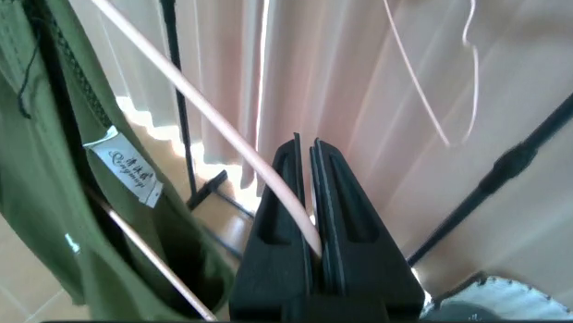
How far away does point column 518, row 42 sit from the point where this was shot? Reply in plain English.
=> It's 51.2 cm away.
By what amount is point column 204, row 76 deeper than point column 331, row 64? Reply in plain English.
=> Looks like 19.8 cm.
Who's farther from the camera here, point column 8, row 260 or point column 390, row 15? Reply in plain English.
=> My answer is point column 8, row 260.
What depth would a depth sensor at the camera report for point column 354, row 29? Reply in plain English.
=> About 61.7 cm.
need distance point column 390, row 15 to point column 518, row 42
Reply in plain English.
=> About 21.9 cm apart.
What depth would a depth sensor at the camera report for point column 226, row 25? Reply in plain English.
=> Depth: 72.6 cm.
